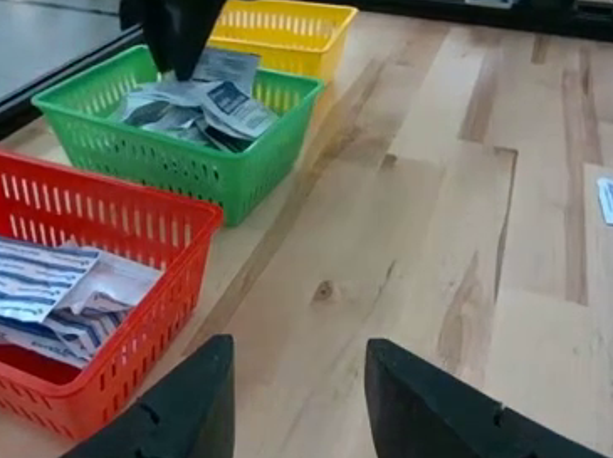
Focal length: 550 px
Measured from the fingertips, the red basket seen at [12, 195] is 0.24 m away.
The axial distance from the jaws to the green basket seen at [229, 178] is 0.21 m.
